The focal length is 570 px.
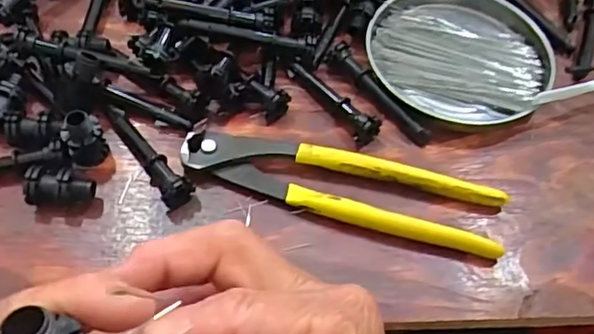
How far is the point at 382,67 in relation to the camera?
421mm

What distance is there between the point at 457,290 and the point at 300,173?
121 millimetres

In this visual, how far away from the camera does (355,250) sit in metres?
0.35

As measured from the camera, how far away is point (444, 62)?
1.399ft

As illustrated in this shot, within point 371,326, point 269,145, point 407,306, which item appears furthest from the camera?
point 269,145

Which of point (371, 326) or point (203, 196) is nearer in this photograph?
point (371, 326)

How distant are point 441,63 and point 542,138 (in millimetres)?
90

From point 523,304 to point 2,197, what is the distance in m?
0.32

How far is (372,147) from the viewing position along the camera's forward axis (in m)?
0.39

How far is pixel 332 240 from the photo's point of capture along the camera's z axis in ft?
1.15

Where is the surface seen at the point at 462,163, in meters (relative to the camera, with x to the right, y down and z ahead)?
(0.113, -0.002, 0.388)

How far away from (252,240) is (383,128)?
207 mm

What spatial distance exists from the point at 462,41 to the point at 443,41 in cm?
1.6

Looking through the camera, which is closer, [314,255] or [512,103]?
[314,255]

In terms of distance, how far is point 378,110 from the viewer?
0.40 m

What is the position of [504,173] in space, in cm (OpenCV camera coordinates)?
(14.0, 0.5, 38.5)

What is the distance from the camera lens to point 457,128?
39.9 cm

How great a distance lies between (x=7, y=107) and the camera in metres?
0.37

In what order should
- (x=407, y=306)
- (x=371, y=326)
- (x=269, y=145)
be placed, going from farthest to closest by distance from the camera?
(x=269, y=145) → (x=407, y=306) → (x=371, y=326)

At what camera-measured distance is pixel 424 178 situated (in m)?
0.36

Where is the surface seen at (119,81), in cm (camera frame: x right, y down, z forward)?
(-12.6, -6.1, 40.6)

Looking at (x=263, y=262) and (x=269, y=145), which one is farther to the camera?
(x=269, y=145)

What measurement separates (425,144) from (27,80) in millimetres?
275
